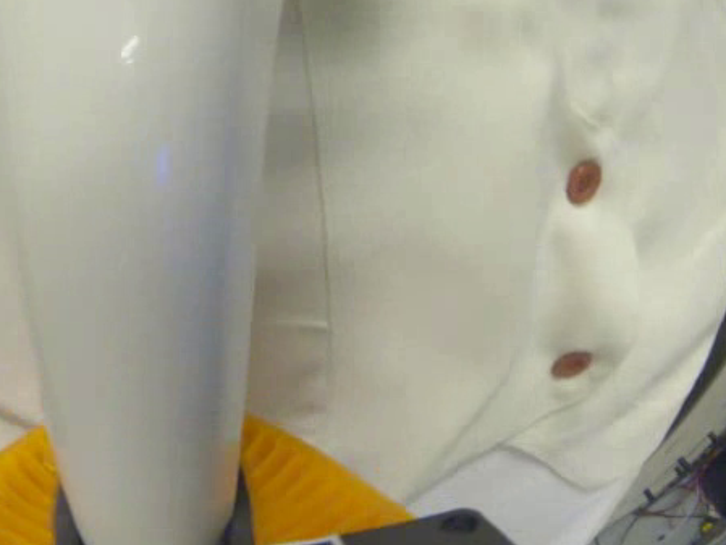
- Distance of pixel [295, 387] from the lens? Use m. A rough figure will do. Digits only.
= 0.15
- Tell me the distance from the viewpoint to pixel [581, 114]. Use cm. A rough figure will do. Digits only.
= 15
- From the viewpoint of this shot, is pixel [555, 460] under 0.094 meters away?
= no
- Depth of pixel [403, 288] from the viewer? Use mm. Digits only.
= 147
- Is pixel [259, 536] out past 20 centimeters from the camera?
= no
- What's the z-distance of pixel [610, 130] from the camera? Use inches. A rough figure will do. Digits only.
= 6
